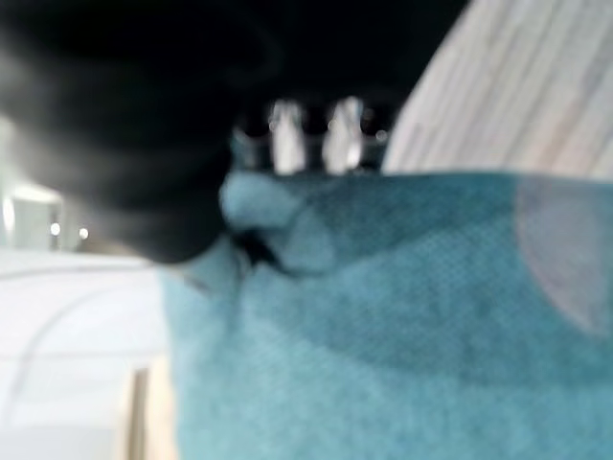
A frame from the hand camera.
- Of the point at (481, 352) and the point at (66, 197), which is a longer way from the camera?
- the point at (481, 352)
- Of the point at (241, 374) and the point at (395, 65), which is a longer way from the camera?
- the point at (241, 374)
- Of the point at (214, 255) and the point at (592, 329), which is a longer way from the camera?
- the point at (592, 329)
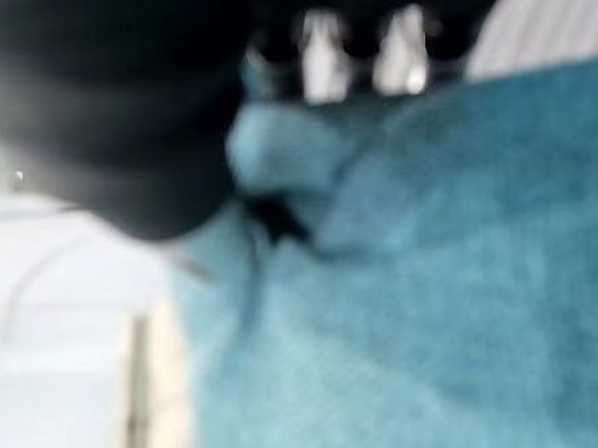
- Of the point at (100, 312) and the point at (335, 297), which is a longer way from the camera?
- the point at (100, 312)
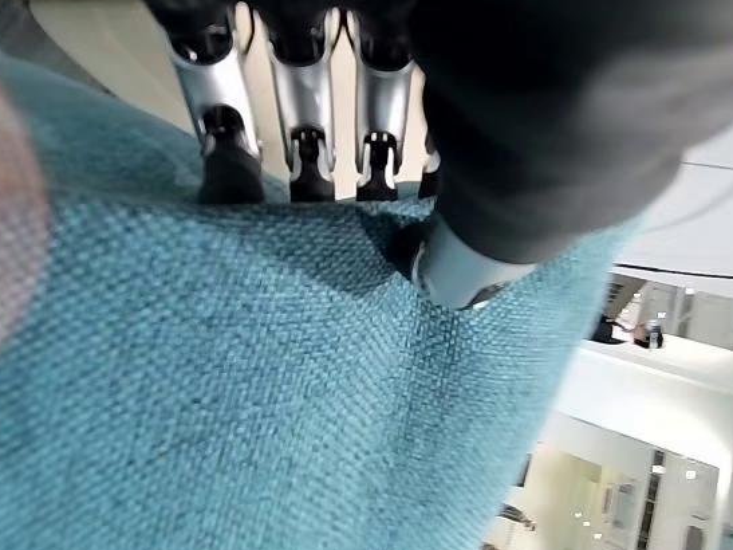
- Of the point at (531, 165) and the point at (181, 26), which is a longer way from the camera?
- the point at (181, 26)
